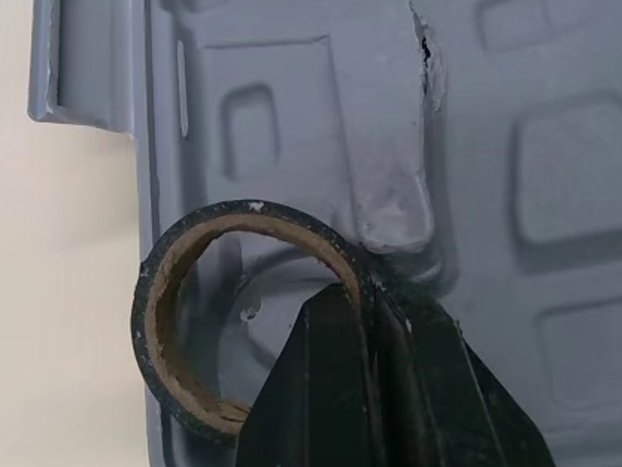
**Tell which is farther away: the spot at pixel (228, 406) or the spot at pixel (157, 118).**
The spot at pixel (157, 118).

**please estimate depth for the spot at pixel (243, 385)
No need to be exact.**
4 inches.

**Estimate depth: the spot at pixel (606, 46). No need to be exact.**
5 inches.

**How far away does the spot at pixel (287, 51) sit from the point where this was shot? No need to be exact.**
5 inches.

**Say the depth of the spot at pixel (419, 55). No need to be exact.**
5 inches.

**How far is the spot at pixel (243, 385) located from the spot at pixel (606, 46)? No need to be exact.**
4 inches.

